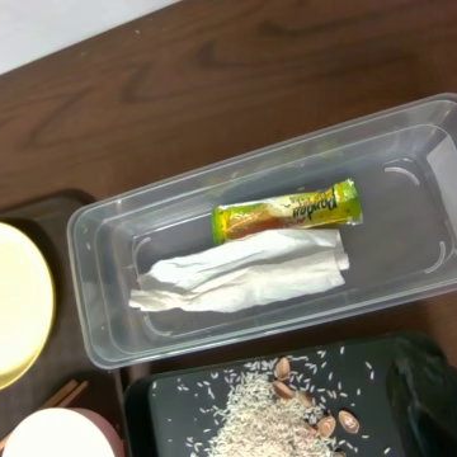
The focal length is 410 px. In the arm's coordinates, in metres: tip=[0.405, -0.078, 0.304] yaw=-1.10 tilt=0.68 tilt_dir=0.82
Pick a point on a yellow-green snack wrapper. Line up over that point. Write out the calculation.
Yellow-green snack wrapper: pixel (328, 207)
Going straight down, the gripper lands at: (266, 328)
Offset right in the image ≈ 0.059 m
Offset up in the image ≈ 0.106 m
Image right, in the arm's axes = (cos(yaw), sin(yaw)) = (cos(-1.10), sin(-1.10)) = (0.454, -0.891)
Image up, in the arm's axes = (-sin(yaw), cos(yaw)) = (0.891, 0.454)
Move = offset right · image right + offset up · image up = 0.059 · (0.454, -0.891) + 0.106 · (0.891, 0.454) = (0.121, -0.004) m
New position = tip + move = (0.405, -0.078) + (0.121, -0.004) = (0.526, -0.082) m
Distance to move = √(0.121² + (-0.004)²) = 0.121 m
Lined up before moving (within 0.02 m)? 0.121 ≥ 0.02, so no
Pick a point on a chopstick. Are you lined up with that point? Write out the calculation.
Chopstick: pixel (69, 392)
Going straight down, the gripper lands at: (266, 328)
Offset right in the image ≈ -0.202 m
Offset up in the image ≈ -0.068 m
Image right, in the arm's axes = (cos(yaw), sin(yaw)) = (cos(-1.10), sin(-1.10)) = (0.454, -0.891)
Image up, in the arm's axes = (-sin(yaw), cos(yaw)) = (0.891, 0.454)
Move = offset right · image right + offset up · image up = -0.202 · (0.454, -0.891) + (-0.068) · (0.891, 0.454) = (-0.152, 0.149) m
New position = tip + move = (0.405, -0.078) + (-0.152, 0.149) = (0.253, 0.071) m
Distance to move = √((-0.152)² + 0.149²) = 0.213 m
Lined up (within 0.02 m)? 0.213 ≥ 0.02, so no
